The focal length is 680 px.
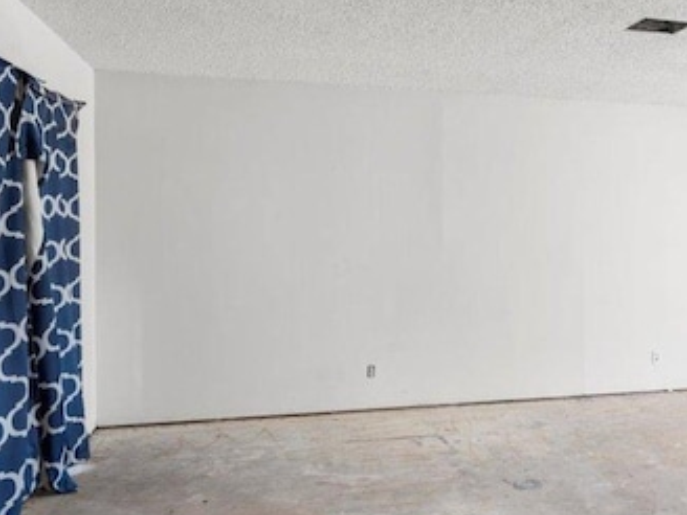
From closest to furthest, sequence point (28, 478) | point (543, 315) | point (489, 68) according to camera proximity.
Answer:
point (28, 478) → point (489, 68) → point (543, 315)

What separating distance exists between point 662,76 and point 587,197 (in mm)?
1246

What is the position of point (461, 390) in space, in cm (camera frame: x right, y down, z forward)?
(99, 110, 556)

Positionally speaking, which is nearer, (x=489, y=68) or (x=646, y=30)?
(x=646, y=30)

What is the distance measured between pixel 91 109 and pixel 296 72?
1466 mm

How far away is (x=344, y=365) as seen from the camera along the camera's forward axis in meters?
5.42

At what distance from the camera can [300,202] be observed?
535cm

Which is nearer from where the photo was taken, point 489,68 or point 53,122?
point 53,122

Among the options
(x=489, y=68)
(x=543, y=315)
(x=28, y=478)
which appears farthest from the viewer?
(x=543, y=315)

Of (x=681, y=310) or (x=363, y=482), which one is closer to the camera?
(x=363, y=482)

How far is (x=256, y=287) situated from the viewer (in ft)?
17.4

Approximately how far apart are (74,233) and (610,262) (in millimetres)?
4182

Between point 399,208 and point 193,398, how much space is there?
83.7 inches

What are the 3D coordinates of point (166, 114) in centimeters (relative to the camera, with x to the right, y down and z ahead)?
(-127, -106, 521)

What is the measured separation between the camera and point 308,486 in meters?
3.86

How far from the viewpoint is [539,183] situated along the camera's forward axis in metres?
5.62

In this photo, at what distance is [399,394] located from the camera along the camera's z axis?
5.48m

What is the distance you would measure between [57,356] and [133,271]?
1.41 metres

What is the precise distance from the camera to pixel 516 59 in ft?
14.7

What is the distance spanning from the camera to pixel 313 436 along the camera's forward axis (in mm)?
4801

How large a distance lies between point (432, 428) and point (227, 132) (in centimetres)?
267

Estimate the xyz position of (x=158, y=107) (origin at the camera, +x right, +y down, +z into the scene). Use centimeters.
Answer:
(-133, -110, 521)

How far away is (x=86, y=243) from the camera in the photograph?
496 cm
